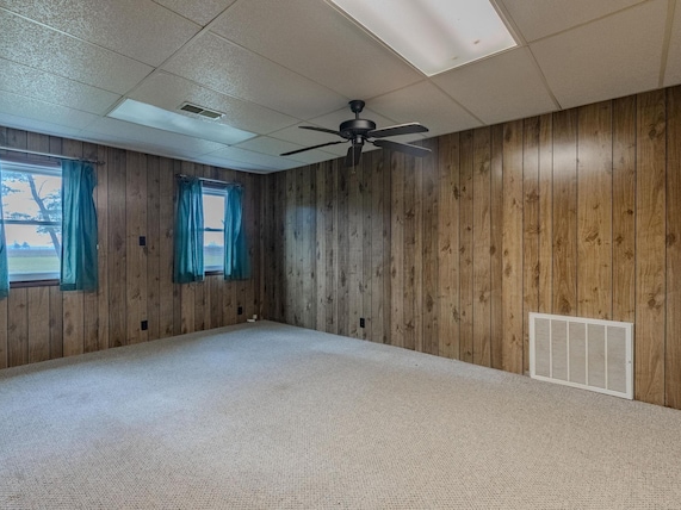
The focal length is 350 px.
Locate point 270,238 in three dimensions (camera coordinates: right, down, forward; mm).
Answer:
(-1165, -270, 5983)

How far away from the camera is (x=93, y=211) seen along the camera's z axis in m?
4.26

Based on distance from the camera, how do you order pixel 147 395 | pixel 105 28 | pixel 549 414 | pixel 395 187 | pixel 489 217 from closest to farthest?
pixel 105 28, pixel 549 414, pixel 147 395, pixel 489 217, pixel 395 187

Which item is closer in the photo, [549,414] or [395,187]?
[549,414]

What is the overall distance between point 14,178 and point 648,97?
600 centimetres

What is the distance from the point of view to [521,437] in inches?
86.9

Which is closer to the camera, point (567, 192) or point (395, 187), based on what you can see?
point (567, 192)

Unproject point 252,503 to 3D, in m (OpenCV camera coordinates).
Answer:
(-0.41, 1.18, 1.70)

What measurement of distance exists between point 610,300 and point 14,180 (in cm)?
591

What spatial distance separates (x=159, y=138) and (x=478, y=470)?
4312mm

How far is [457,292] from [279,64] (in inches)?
108

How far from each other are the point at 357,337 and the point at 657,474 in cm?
325

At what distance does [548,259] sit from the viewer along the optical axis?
3.20 metres

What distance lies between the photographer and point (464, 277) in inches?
147

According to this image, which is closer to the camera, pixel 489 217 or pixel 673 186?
pixel 673 186

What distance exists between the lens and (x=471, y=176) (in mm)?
3665

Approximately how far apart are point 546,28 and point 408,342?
10.7ft

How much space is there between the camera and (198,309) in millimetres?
5300

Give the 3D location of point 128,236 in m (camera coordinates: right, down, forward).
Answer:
(-2.68, -0.23, 4.61)

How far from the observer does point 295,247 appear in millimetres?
5552

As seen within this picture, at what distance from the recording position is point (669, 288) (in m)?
2.60

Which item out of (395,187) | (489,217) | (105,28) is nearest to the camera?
(105,28)

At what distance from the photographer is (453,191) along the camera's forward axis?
380cm
